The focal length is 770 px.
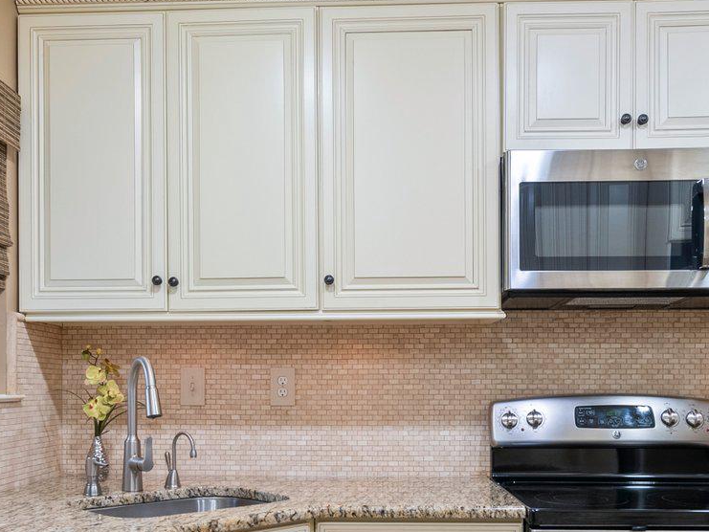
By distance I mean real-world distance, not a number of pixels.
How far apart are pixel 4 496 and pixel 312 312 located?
97 cm

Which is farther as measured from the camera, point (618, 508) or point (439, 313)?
point (439, 313)

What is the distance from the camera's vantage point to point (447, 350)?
97.4 inches

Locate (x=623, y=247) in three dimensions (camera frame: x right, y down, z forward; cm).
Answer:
(73, -4, 215)

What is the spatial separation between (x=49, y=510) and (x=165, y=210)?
901mm

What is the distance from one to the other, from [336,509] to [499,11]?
145 centimetres

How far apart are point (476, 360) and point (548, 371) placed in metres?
0.23

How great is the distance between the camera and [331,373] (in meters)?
2.48

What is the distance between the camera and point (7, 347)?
7.18ft

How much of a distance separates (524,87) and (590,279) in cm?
58

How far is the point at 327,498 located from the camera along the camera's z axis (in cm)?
197

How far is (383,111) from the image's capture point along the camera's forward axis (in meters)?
2.29

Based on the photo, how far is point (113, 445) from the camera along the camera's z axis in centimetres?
244

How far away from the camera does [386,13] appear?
2.32m

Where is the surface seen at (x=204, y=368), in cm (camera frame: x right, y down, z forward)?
(-49, 34, 248)

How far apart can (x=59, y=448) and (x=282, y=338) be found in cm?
81

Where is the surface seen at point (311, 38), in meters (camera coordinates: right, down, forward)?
(-0.12, -0.63, 2.32)

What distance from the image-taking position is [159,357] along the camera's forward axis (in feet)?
8.17

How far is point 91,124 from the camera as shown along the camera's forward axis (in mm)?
2301

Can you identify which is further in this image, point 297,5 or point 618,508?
point 297,5
